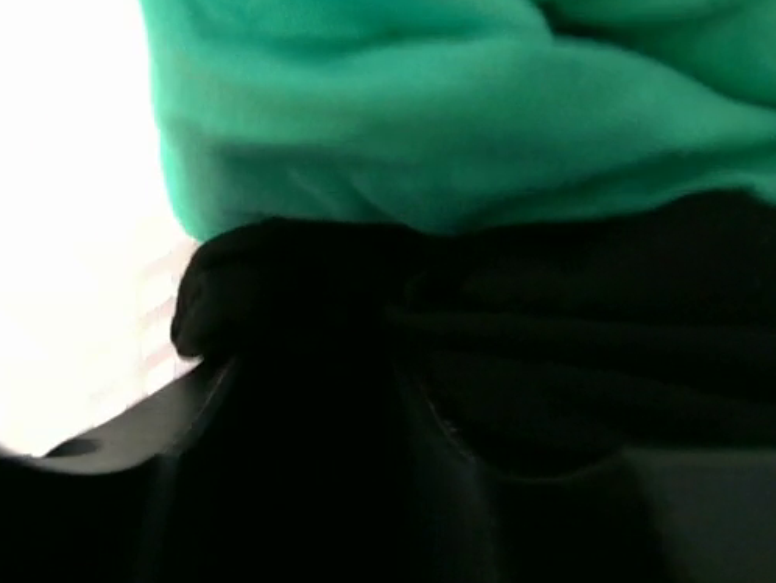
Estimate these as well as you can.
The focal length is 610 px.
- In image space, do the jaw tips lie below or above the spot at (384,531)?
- Above.
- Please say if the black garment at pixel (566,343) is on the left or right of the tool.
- Right.
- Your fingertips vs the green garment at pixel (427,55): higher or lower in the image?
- Lower.
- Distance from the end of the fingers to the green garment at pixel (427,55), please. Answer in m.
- Roughly 0.071 m.
